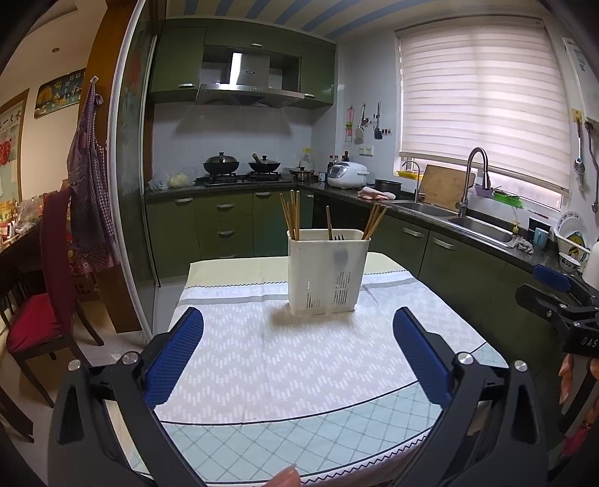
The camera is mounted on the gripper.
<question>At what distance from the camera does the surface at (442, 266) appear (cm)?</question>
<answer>89.4 centimetres.</answer>
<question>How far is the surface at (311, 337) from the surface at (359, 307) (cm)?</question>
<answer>13.9 centimetres.</answer>
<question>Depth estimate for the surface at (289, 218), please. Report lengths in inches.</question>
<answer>14.4 inches.</answer>
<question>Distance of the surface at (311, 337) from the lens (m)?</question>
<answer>0.381 metres.</answer>
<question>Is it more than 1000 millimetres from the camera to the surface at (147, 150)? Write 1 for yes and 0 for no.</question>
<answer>1</answer>
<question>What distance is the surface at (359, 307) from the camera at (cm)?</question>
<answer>46.4 centimetres.</answer>
